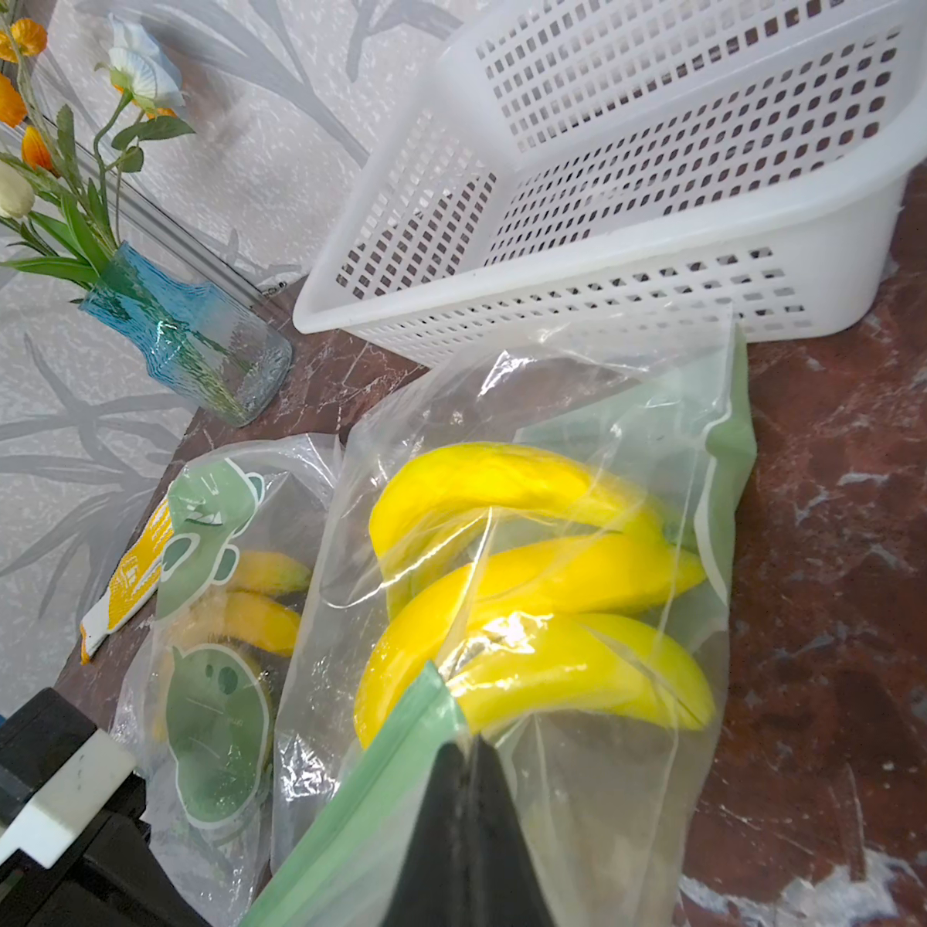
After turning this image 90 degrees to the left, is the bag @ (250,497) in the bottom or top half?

bottom

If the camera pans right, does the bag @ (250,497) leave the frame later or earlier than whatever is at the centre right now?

earlier

